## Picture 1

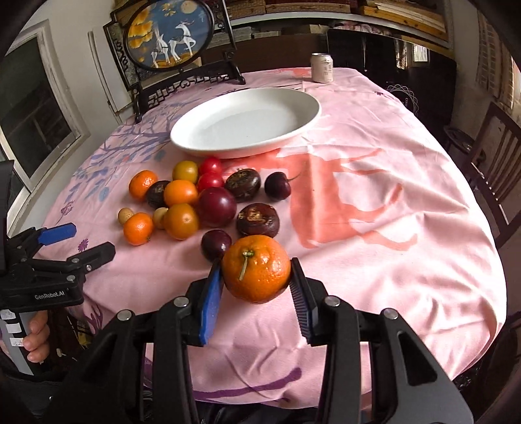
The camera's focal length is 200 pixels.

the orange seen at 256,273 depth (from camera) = 10 centimeters
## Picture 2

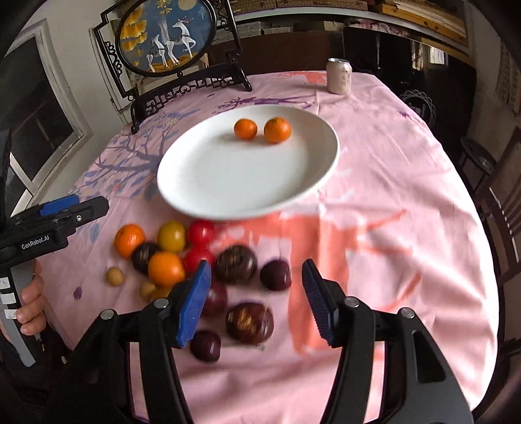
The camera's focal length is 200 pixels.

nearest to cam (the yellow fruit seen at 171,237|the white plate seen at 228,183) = The yellow fruit
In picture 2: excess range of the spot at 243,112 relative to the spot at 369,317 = 27 centimeters
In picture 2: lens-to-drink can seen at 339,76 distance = 36 centimeters
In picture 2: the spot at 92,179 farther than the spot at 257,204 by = 16 centimeters
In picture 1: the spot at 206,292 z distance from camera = 8 centimeters
